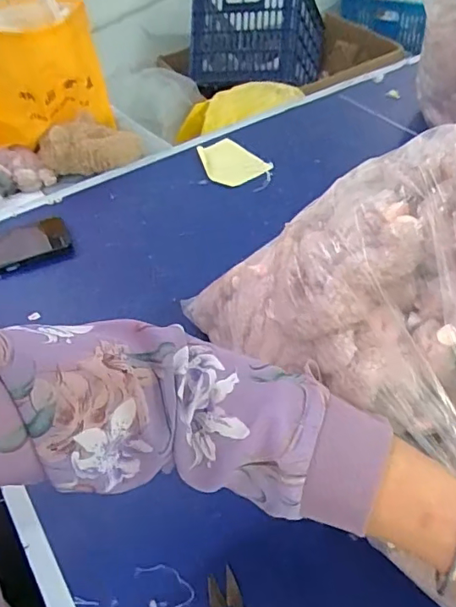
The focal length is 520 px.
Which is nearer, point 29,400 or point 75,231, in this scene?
point 29,400

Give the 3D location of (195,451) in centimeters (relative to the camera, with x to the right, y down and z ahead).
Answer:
(-2.1, 9.3, 32.3)

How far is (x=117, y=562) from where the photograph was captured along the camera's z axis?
40.4cm

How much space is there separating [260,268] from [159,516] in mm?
226

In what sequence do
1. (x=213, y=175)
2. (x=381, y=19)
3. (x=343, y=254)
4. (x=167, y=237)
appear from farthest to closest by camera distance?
1. (x=381, y=19)
2. (x=213, y=175)
3. (x=167, y=237)
4. (x=343, y=254)

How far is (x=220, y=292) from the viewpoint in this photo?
0.512 meters

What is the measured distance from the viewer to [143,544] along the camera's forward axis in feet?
1.350

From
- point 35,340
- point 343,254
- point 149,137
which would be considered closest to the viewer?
point 35,340

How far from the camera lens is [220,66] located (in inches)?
62.60

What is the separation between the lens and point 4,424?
0.823ft

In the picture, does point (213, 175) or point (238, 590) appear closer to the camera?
point (238, 590)

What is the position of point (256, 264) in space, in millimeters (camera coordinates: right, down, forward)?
(26, -35, 469)

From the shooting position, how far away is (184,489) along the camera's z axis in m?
0.434

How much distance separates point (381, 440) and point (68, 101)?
2.442 ft

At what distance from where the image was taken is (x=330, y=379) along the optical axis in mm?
365

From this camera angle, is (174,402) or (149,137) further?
(149,137)

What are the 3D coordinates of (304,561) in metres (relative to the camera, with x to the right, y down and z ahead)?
(0.060, 0.201, 0.396)

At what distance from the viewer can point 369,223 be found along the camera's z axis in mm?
368

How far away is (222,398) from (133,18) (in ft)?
5.034

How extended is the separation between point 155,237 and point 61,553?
1.377ft

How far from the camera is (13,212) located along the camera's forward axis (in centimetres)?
76.3

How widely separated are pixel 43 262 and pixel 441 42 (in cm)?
61.1

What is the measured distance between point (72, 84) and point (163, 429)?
26.27 inches
